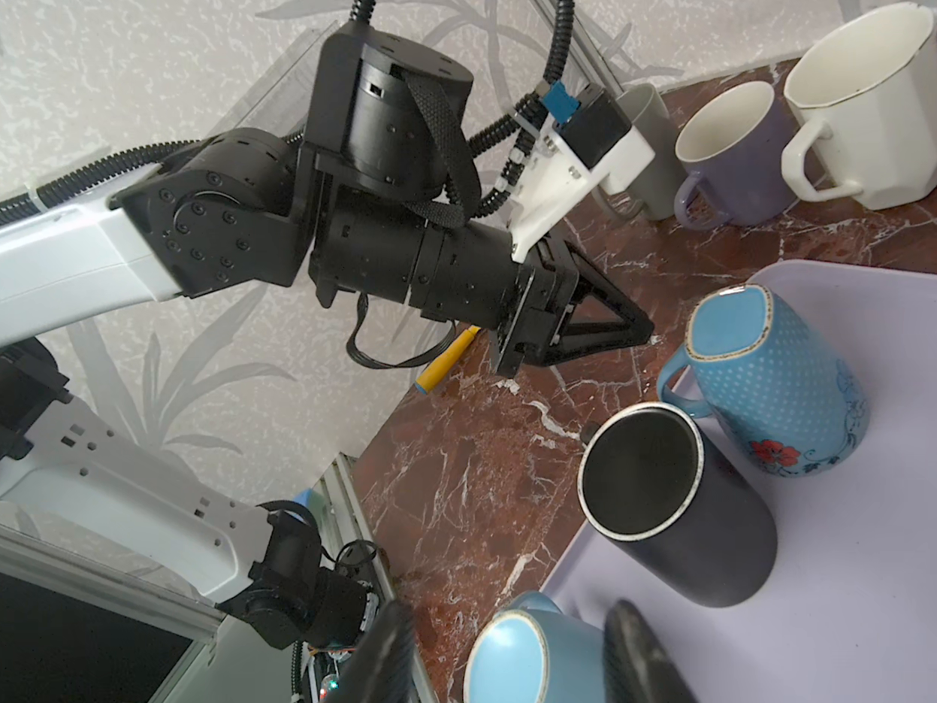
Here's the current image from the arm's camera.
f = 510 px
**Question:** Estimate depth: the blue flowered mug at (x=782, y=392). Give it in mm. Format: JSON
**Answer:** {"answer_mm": 288}

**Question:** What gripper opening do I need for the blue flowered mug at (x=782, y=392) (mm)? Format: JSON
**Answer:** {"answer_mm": 120}

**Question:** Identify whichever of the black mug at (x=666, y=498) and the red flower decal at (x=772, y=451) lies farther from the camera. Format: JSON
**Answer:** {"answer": "red flower decal"}

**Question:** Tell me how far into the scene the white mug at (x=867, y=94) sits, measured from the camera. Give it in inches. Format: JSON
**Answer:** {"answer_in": 12.4}

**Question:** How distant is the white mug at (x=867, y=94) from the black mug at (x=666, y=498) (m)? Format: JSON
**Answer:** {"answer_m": 0.266}

